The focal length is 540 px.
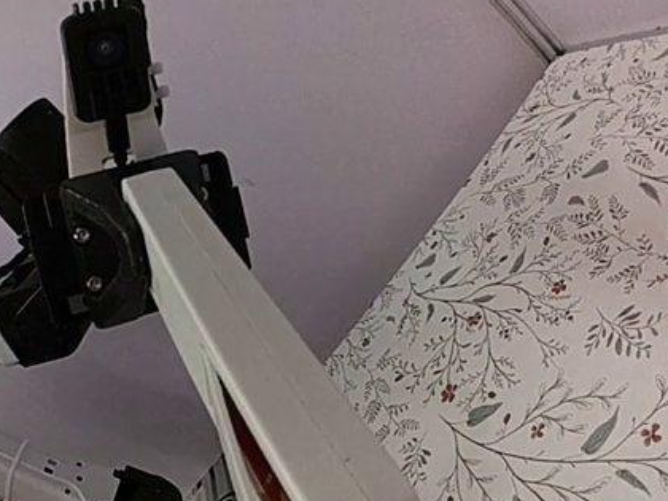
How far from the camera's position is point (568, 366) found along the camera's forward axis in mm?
355

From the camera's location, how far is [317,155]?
66.7cm

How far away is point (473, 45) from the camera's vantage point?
710 mm

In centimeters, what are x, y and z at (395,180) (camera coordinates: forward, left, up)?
(70.2, -8.0, 9.1)

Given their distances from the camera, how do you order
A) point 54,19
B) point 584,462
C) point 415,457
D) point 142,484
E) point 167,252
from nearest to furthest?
1. point 167,252
2. point 584,462
3. point 415,457
4. point 142,484
5. point 54,19

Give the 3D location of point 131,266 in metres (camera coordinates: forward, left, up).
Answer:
(0.168, 0.066, -0.005)

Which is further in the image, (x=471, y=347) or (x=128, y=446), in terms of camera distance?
(x=128, y=446)

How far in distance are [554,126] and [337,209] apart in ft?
0.932

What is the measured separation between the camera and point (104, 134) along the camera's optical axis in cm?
23.3

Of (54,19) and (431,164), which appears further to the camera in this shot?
(431,164)

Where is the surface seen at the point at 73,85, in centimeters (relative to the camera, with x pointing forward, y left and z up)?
(21.2, 11.2, 7.5)

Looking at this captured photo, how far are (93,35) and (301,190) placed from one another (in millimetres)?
466

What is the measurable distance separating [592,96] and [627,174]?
16.5 centimetres

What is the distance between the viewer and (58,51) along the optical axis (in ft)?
1.822

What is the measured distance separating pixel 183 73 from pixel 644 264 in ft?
1.712

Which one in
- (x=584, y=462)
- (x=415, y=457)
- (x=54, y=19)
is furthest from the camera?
(x=54, y=19)

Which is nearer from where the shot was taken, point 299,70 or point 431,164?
point 299,70

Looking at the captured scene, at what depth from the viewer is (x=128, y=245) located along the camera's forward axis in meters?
0.164

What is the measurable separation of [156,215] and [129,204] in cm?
2.2

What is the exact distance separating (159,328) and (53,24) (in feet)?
1.306

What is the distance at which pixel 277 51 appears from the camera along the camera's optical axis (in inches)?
24.99

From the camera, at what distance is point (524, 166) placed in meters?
0.580

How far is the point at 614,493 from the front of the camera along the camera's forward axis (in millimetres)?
259
